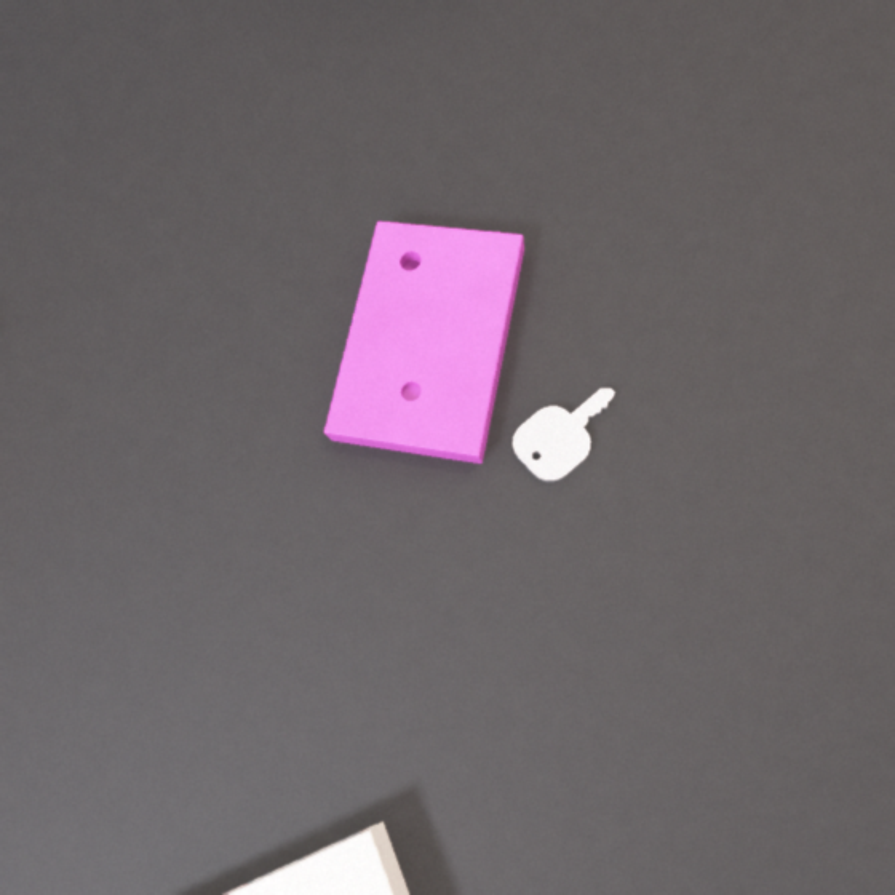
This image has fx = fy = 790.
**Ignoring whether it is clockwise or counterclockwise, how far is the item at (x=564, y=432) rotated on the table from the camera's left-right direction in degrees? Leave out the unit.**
40

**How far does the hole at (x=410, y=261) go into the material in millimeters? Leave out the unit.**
8

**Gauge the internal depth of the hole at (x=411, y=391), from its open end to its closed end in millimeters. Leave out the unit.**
4

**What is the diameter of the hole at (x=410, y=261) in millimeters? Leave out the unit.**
9

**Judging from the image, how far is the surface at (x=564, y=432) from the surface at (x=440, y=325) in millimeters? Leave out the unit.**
66

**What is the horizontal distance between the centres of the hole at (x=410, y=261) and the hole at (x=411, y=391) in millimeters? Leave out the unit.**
58

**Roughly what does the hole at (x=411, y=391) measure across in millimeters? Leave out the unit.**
8

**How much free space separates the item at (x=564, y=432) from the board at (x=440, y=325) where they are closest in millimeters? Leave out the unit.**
11

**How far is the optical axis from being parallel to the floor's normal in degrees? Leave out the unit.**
19

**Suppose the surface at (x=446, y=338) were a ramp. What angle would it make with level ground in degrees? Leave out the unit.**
0

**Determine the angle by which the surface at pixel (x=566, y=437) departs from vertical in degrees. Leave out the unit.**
90

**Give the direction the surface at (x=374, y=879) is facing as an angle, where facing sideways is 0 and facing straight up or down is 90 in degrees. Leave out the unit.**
90

